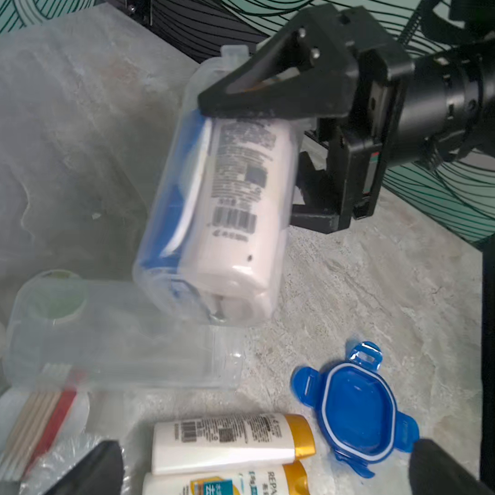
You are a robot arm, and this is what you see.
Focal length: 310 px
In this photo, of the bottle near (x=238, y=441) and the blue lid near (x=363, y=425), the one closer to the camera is the bottle.
